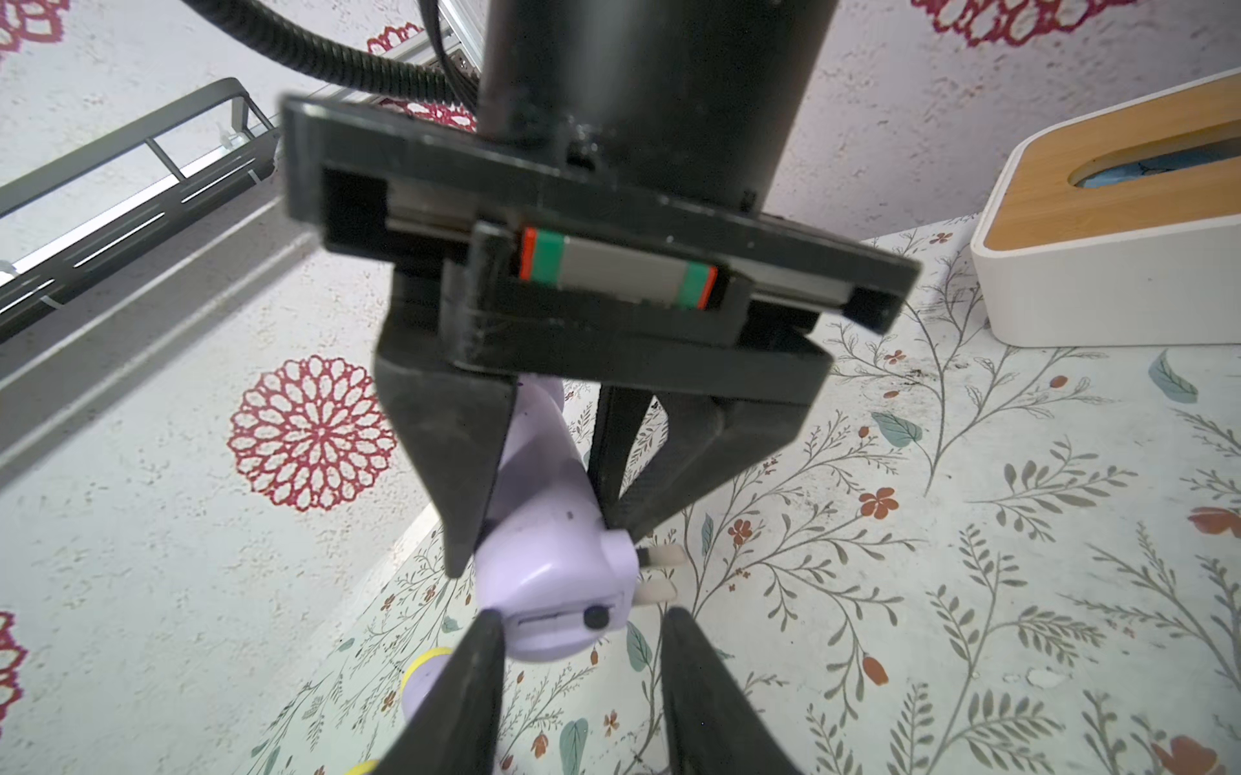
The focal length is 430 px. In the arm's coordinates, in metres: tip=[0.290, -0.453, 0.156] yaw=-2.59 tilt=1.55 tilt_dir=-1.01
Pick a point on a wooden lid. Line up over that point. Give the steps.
Wooden lid: at (1107, 221)
Spot straight below the gripper: (591, 628)
Offset right in the image ≈ 0.222 m
Offset up in the image ≈ 0.144 m
Image right, in the arm's axes = (cos(yaw), sin(yaw)) = (cos(-2.59), sin(-2.59)) = (-0.852, -0.524)
Image up, in the arm's axes = (-sin(yaw), cos(yaw)) = (0.524, -0.852)
Move = offset right × image right + offset up × image up = 0.222 × (-0.852, -0.524) + 0.144 × (0.524, -0.852) = (-0.114, -0.239) m
Goal = tip + move = (0.290, -0.453) + (-0.114, -0.239) = (0.176, -0.692) m
Length of the move = √((-0.114)² + (-0.239)²) = 0.265 m
Lined up before moving (within 0.02 m)? 0.265 ≥ 0.02, so no
